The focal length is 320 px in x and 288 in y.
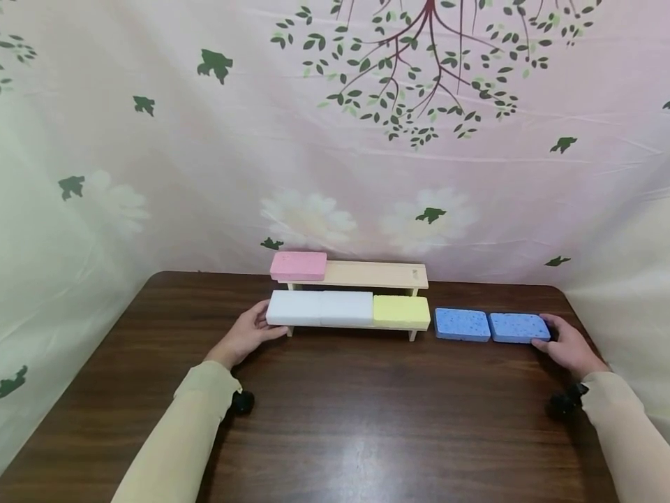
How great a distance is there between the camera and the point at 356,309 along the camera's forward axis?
0.621m

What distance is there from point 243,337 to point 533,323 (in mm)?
575

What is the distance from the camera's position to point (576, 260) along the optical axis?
25.96 inches

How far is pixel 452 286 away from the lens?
75.6cm

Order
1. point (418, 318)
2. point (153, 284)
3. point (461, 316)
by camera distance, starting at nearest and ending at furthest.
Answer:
1. point (418, 318)
2. point (461, 316)
3. point (153, 284)

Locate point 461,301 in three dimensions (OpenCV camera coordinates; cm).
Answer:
(29.2, 12.9, 72.3)

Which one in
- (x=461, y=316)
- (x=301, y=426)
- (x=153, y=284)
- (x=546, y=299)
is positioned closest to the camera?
(x=301, y=426)

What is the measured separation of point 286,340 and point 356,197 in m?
0.358

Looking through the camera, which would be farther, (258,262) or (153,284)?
(153,284)

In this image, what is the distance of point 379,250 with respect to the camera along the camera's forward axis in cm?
66.1

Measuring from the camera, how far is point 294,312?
617mm

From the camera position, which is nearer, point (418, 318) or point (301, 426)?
point (301, 426)

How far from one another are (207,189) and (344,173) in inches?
10.14

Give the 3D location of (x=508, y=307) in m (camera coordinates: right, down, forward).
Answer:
(0.403, 0.145, 0.713)

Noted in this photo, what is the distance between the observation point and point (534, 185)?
52.9cm

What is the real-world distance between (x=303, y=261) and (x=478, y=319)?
1.271ft

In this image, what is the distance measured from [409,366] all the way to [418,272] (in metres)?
0.201

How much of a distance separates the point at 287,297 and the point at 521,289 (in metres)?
0.567

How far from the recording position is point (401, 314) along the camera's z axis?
607 millimetres

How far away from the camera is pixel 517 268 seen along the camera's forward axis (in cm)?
71.0

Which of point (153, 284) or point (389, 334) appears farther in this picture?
point (153, 284)

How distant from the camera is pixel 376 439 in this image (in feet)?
1.675

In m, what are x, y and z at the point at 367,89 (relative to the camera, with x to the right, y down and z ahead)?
(0.041, -0.226, 0.404)
